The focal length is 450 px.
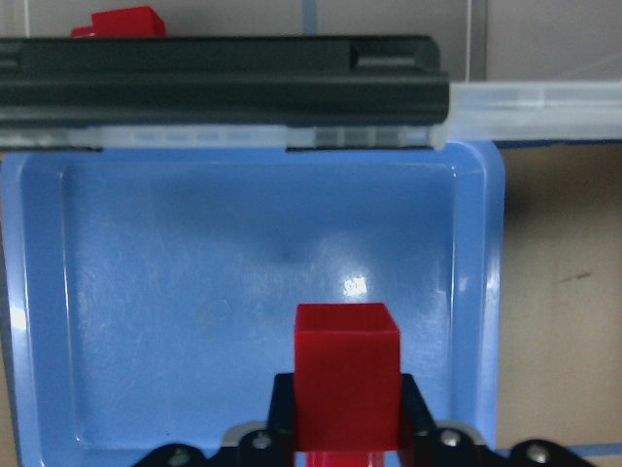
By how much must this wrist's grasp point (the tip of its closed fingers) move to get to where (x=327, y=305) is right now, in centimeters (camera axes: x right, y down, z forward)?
(-0.7, -3.2, 0.4)

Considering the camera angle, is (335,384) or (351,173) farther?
(351,173)

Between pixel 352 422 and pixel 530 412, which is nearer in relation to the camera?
pixel 352 422

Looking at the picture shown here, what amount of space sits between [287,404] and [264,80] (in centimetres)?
10.3

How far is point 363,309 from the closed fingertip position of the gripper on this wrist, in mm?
31

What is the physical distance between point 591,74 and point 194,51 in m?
0.290

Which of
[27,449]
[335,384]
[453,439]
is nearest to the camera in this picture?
[453,439]

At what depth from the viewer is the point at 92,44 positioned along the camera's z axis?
155mm

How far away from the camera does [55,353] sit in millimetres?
320

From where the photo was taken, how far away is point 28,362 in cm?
30.5

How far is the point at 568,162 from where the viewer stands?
1.052 feet

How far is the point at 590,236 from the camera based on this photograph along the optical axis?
326 mm

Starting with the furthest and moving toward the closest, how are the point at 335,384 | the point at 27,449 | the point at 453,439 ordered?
the point at 27,449, the point at 335,384, the point at 453,439

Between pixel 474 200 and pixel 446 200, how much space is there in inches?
0.78

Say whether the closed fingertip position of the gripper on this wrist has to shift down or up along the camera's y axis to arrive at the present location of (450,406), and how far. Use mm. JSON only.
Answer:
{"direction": "down", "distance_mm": 71}

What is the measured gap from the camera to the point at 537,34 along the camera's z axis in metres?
0.312

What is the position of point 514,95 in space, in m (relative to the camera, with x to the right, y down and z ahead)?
(0.067, -0.046, 0.151)

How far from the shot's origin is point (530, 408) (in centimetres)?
33.8

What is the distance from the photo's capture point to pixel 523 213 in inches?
12.73

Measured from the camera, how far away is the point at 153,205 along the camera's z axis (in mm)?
320

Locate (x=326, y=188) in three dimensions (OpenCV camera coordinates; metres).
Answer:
(0.008, -0.032, 0.320)

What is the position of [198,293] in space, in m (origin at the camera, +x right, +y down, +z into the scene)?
(-0.085, 0.044, 0.327)

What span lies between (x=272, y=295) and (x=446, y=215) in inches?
5.44

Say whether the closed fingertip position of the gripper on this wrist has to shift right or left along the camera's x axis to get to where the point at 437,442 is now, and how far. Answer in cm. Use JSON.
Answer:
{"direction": "right", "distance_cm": 1.9}

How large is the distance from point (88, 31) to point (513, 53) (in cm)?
28.2

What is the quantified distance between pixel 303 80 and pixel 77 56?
0.079 m

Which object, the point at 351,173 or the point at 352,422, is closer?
the point at 352,422
